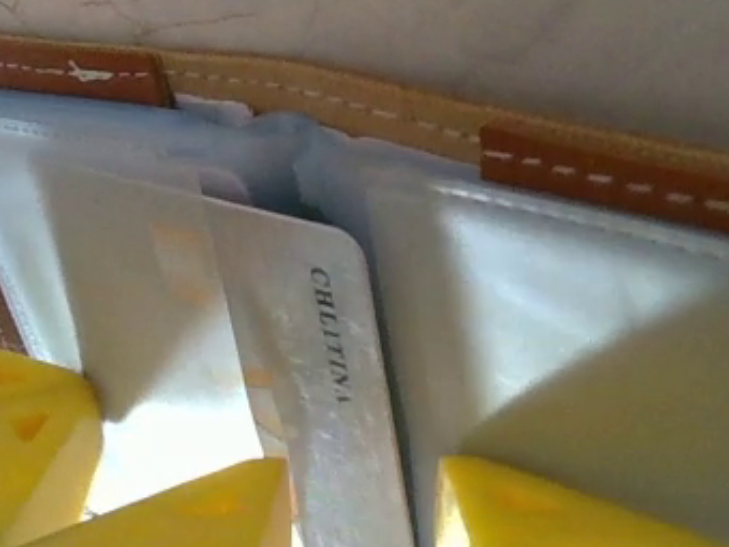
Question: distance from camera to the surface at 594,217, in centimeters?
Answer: roughly 7.1cm

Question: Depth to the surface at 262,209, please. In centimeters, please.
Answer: roughly 9.1cm

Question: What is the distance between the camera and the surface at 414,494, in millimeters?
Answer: roughly 103mm

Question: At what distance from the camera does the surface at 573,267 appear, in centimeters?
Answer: roughly 7.5cm

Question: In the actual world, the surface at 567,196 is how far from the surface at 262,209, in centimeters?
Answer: roughly 3.4cm

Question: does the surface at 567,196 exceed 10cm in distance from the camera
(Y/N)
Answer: N

